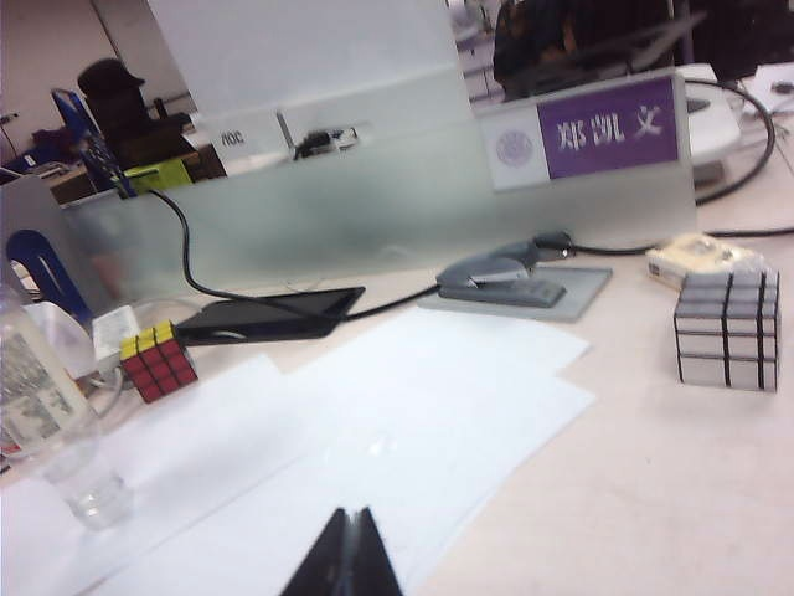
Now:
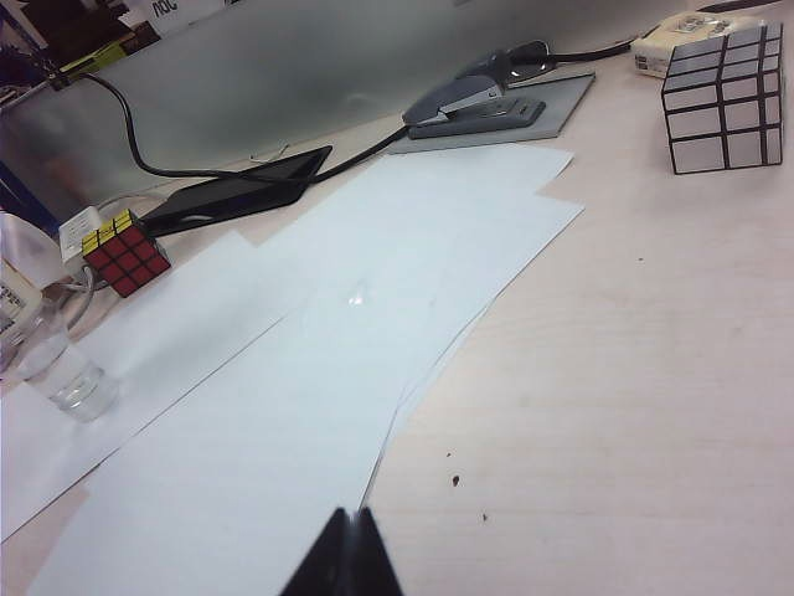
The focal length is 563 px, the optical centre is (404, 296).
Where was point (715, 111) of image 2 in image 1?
[720, 339]
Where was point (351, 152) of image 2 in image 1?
[383, 297]
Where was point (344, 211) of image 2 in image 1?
[372, 356]
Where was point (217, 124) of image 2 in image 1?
[263, 251]
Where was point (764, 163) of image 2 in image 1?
[761, 389]
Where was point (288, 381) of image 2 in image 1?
[304, 524]
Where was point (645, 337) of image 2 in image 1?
[651, 541]
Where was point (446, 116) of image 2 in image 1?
[475, 284]
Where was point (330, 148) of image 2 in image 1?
[363, 289]
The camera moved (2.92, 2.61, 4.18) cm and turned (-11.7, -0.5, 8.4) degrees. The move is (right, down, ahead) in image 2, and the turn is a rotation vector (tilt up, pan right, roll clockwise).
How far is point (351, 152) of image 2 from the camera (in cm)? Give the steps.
Match in image 1: (383, 297)
Lens distortion: small
With the camera's turn undone = (383, 297) rotated by (11.7, 0.5, -8.4) degrees = (379, 184)
Shift in y = 184 - 152 = 32 px
Pixels from centre = 184 - 296 = -112 px
Depth = (focal length * move down - pixels from centre * move ahead) / shift = (563 * 2.61 - (-112) * 4.18) / 32 = (1469.43 - (-468.16)) / 32 = 1937.59 / 32 = 60.5 cm
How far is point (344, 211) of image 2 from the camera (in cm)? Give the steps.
Match in image 1: (372, 356)
Lens distortion: small
With the camera's turn undone = (372, 356) rotated by (11.7, 0.5, -8.4) degrees = (378, 245)
Shift in x = 378 - 344 = 34 px
Pixels from centre = 378 - 404 = -26 px
Depth = (focal length * move right - pixels from centre * move ahead) / shift = (563 * 2.92 - (-26) * 4.18) / 34 = (1643.96 - (-108.68)) / 34 = 1752.64 / 34 = 51.5 cm
